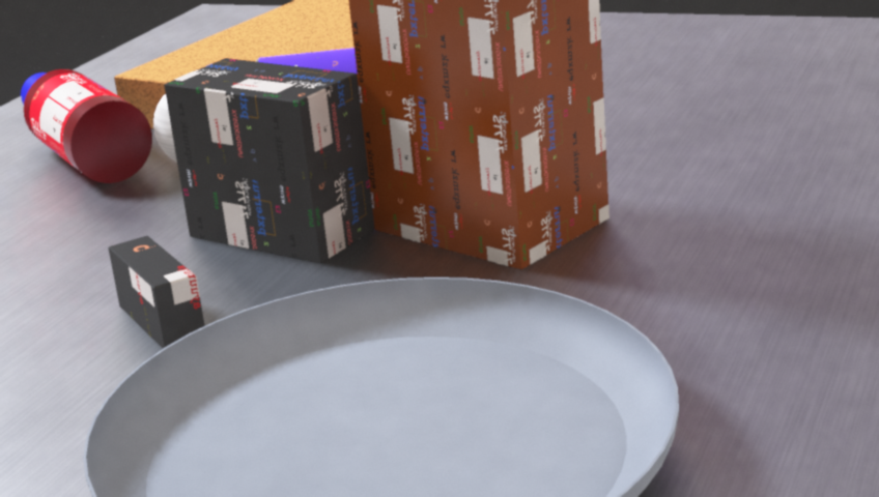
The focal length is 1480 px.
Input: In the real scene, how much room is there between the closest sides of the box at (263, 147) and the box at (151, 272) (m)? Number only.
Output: 0.064
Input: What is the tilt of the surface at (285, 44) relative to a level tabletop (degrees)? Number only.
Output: 0
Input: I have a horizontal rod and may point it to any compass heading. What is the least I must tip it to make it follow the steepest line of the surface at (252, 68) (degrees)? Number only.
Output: 0
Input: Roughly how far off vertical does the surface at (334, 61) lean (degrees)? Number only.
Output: 72
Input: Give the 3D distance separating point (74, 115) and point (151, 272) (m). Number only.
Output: 0.236
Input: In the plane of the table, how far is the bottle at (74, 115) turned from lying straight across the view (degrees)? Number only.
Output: 58
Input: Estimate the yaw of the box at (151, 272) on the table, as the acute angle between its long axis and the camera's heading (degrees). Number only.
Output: 29
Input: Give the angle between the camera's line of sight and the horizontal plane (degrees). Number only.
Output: 24
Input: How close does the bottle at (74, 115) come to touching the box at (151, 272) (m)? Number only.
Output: 0.177
